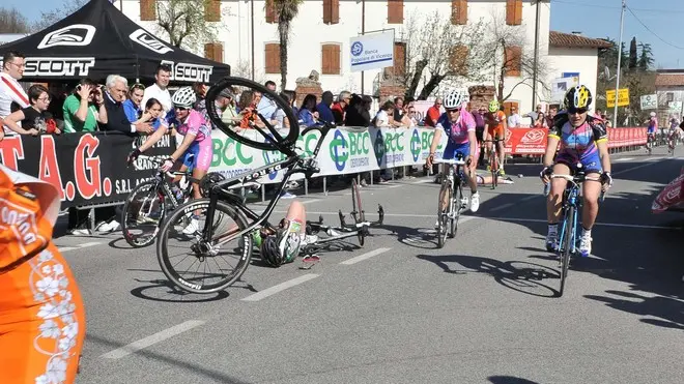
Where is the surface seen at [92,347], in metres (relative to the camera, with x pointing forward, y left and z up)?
(4.99, 1.78, -1.11)

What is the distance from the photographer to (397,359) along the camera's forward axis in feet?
15.9

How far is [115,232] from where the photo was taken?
10.0 metres

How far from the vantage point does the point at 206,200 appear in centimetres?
632

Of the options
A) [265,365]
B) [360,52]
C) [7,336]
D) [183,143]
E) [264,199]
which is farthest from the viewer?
[360,52]

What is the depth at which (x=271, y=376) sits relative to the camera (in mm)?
4504

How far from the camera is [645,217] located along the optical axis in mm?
12242

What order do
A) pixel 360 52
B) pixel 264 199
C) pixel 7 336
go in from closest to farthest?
pixel 7 336, pixel 264 199, pixel 360 52

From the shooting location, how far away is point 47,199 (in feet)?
8.18

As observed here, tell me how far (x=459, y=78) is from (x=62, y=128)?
4486cm

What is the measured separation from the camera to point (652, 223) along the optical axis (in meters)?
11.7

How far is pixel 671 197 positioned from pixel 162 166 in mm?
7135

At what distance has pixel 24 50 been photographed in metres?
13.8

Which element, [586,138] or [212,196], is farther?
[586,138]

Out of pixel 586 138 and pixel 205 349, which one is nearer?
pixel 205 349

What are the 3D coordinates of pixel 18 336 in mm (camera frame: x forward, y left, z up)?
(2379, 1101, -493)

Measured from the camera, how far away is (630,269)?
8.06 metres

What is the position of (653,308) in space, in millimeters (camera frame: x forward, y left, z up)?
(6383, -2842, -1069)

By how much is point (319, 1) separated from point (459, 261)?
50778 millimetres

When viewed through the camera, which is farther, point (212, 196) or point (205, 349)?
point (212, 196)

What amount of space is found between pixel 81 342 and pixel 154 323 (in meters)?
3.07

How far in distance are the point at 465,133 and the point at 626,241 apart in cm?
274

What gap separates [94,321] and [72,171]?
4.32 meters
